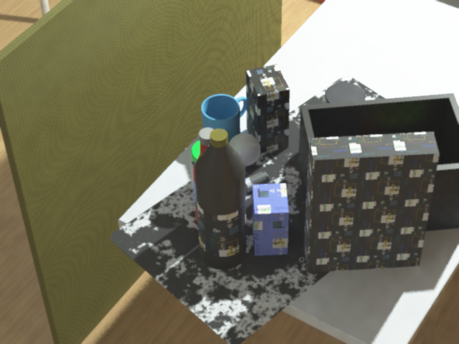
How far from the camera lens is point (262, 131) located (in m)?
2.113

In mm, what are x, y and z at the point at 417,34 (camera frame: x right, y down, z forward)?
(435, -320, 2420)

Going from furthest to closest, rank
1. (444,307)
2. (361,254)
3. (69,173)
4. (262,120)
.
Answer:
(444,307) → (69,173) → (262,120) → (361,254)

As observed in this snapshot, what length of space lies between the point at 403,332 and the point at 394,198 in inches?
9.63

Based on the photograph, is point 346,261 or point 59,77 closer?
point 346,261

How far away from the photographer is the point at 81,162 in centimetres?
232.8

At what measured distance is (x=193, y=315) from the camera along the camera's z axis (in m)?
2.729

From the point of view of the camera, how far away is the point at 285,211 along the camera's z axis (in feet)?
6.194

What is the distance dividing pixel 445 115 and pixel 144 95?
29.39 inches

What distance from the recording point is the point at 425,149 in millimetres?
1737

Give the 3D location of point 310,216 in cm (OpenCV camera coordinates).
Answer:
(14.1, 7.7, 182.5)

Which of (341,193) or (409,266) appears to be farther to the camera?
(409,266)

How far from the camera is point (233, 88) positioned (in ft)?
9.387

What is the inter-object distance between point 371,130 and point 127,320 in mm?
979

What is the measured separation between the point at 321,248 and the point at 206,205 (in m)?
0.231

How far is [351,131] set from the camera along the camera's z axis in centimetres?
205.5

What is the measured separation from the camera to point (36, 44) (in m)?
2.015
